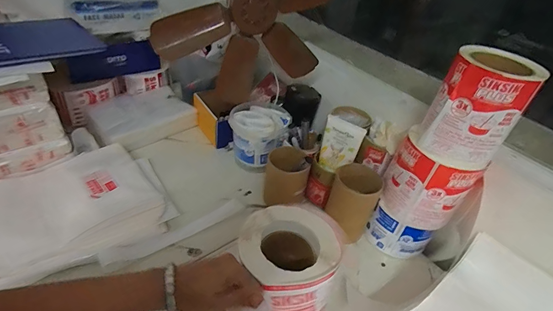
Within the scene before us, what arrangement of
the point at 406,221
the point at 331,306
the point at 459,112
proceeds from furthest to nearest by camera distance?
the point at 406,221
the point at 331,306
the point at 459,112

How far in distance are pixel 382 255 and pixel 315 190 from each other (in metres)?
0.17

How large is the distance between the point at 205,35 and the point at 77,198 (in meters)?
0.36

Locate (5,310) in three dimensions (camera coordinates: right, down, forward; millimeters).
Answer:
(-255, 146, 303)

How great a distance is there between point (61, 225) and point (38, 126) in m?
0.19

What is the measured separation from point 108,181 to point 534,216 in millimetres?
706

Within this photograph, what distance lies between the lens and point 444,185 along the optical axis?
48.0 cm

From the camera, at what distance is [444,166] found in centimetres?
47.0

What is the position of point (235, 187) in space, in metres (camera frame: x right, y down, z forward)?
(-0.087, 0.067, 0.691)

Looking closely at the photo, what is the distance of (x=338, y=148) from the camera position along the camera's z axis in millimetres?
614

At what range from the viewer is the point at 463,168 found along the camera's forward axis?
0.47 m

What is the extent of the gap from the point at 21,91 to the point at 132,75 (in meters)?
0.31

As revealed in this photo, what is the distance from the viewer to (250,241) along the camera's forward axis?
0.43 m

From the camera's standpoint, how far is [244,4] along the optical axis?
51.9 centimetres

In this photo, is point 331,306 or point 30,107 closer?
point 331,306

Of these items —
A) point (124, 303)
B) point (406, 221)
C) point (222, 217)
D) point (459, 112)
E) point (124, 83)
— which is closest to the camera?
point (124, 303)

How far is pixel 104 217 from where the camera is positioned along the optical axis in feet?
1.75

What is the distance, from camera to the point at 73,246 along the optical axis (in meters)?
0.50

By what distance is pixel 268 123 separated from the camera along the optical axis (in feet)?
2.25

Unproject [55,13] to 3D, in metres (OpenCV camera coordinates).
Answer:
(-0.518, -0.333, 0.770)

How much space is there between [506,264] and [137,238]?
2.023ft

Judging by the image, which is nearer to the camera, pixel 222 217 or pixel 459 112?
pixel 459 112

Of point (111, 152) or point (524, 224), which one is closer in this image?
point (524, 224)
